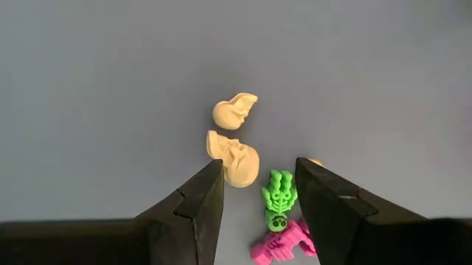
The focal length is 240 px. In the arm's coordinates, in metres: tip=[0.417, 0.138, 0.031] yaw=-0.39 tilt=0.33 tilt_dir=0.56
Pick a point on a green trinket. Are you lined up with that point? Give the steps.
Green trinket: pixel (279, 195)
Spot straight below the gripper: (247, 166)
Offset right in the picture ≈ 0.020 m
Offset up in the picture ≈ -0.020 m
Picture right, in the arm's axes = (cos(yaw), sin(yaw)) = (cos(-0.39), sin(-0.39)) = (0.925, -0.380)
Picture up, in the arm's axes = (-sin(yaw), cos(yaw)) = (0.380, 0.925)
Move = offset right × picture right + offset up × picture up = 0.020 × (0.925, -0.380) + (-0.020) × (0.380, 0.925) = (0.011, -0.026) m
Target = tip + move = (0.417, 0.138) + (0.011, -0.026) = (0.428, 0.112) m
Distance to move = √(0.011² + (-0.026)²) = 0.028 m
Lined up (within 0.02 m)? 0.028 ≥ 0.02, so no
